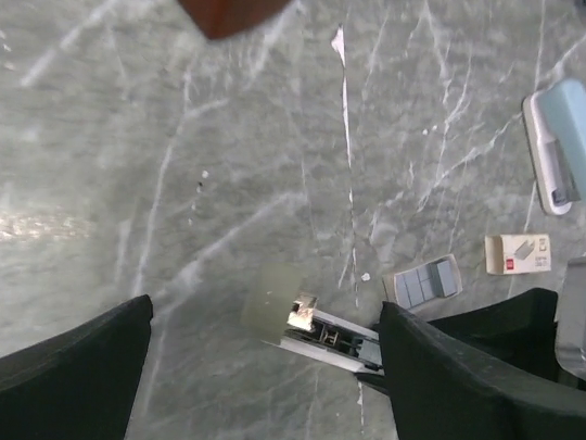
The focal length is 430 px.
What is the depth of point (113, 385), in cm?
11.8
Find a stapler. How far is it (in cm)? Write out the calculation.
Pixel: (572, 161)
Opposite edges: (554, 85), (583, 201)
Size in pixels = √((583 - 554)² + (201 - 85)²) = 120 px
True size ≈ 9.5 cm
Distance = focal length · true size / size in pixels = 430 · 9.5 / 120 = 34.0 cm
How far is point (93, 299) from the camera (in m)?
0.226
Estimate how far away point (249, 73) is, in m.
0.265
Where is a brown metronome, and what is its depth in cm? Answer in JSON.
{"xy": [223, 16], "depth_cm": 23.5}
